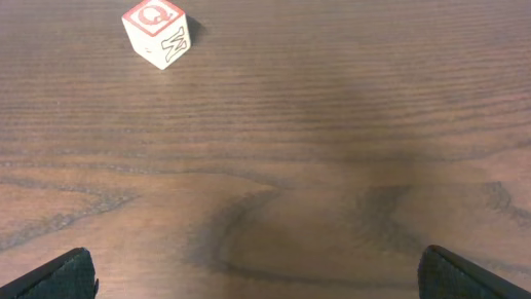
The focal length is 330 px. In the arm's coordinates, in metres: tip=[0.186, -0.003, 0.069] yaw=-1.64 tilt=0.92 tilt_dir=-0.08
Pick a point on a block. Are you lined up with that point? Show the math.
Block: pixel (155, 20)
Where the gripper would land if it went straight down: (249, 297)
Offset right in the image ~ -0.061 m
Offset up in the image ~ 0.159 m
Image right, in the arm's axes = (cos(yaw), sin(yaw)) = (cos(-1.64), sin(-1.64)) = (-0.069, -0.998)
Image up, in the arm's axes = (-sin(yaw), cos(yaw)) = (0.998, -0.069)
Move = offset right * image right + offset up * image up = -0.061 * (-0.069, -0.998) + 0.159 * (0.998, -0.069) = (0.163, 0.050) m
Goal = tip + move = (0.186, -0.003) + (0.163, 0.050) = (0.349, 0.047) m
Distance to move = sqrt(0.163**2 + 0.050**2) = 0.170 m
Lined up (within 0.02 m)? 0.170 >= 0.02, so no
